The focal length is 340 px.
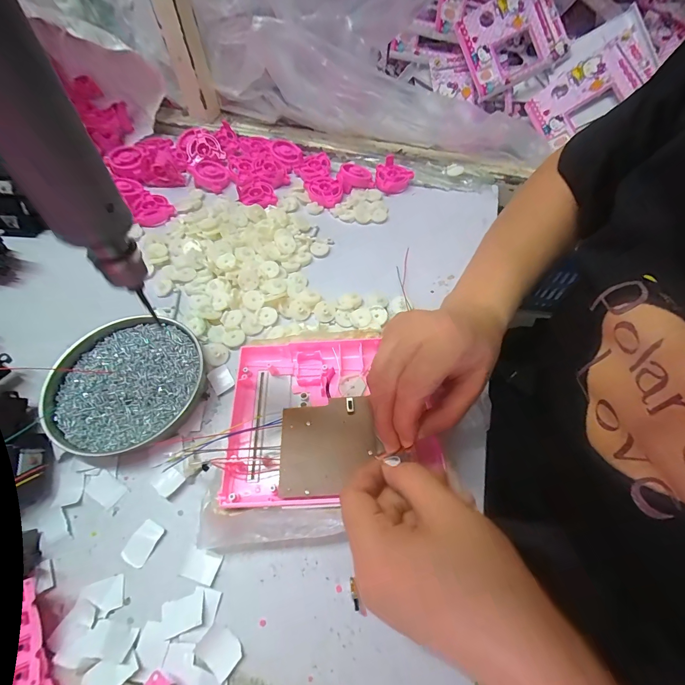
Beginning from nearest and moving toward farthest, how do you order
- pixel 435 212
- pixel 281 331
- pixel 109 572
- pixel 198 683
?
1. pixel 198 683
2. pixel 109 572
3. pixel 281 331
4. pixel 435 212

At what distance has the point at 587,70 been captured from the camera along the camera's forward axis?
0.474 meters

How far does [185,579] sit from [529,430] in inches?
12.67

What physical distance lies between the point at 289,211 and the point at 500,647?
467 mm

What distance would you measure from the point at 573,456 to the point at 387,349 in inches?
8.52

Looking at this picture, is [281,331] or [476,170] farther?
[476,170]

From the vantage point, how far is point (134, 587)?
244 millimetres

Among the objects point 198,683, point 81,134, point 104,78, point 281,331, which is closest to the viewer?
point 81,134

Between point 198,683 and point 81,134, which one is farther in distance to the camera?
point 198,683

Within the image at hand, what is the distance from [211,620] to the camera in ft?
0.763

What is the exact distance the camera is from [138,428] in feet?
0.970

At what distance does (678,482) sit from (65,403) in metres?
0.429

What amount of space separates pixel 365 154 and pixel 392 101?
7.9 cm

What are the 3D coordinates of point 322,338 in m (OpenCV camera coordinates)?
(-0.019, -0.004, 0.310)

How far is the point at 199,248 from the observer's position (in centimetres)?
41.1

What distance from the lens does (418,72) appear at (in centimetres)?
53.8

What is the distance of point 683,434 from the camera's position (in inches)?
5.89

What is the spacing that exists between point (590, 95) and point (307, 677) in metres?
0.727

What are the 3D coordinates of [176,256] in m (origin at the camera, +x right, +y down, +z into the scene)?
(-0.205, -0.106, 0.413)

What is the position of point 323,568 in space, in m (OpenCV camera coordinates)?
(-0.014, 0.169, 0.251)

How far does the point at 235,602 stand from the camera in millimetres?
239

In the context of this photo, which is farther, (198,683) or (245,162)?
(245,162)

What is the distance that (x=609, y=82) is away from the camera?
1.526ft
